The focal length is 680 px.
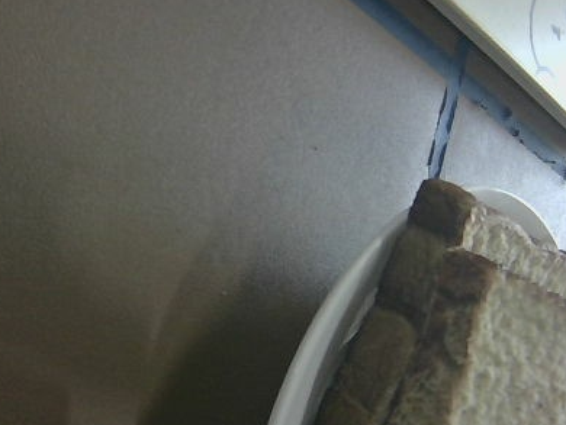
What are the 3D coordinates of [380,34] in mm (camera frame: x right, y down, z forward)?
(35, -64, 243)

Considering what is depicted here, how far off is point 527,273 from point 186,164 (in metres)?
0.121

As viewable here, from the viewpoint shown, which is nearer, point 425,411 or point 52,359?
point 52,359

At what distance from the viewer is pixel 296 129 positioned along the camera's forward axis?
0.216 meters

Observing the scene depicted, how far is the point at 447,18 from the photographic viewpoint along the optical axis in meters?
0.261

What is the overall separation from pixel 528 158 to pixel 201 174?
0.652ft

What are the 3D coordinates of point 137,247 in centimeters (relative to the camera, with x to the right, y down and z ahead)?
(-3.8, 0.9, 17.6)

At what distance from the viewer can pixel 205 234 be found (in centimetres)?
19.2

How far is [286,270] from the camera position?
8.56 inches

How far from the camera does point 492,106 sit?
30.4cm

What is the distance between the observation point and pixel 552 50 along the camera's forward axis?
1.113 feet

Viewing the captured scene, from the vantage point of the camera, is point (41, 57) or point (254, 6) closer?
point (41, 57)

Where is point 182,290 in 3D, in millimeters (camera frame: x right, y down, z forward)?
(-28, 22, 188)

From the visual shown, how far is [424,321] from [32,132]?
11.4 cm

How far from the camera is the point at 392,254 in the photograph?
20.3 cm

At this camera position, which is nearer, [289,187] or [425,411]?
[425,411]

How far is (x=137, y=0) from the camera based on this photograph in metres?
0.170

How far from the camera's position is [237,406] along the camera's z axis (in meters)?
0.207

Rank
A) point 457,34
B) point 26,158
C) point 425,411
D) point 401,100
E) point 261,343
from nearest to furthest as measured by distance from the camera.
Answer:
1. point 26,158
2. point 425,411
3. point 261,343
4. point 401,100
5. point 457,34

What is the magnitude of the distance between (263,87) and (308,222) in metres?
0.048

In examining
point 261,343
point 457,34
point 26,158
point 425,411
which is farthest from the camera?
point 457,34

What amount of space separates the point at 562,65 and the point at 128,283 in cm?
26.7
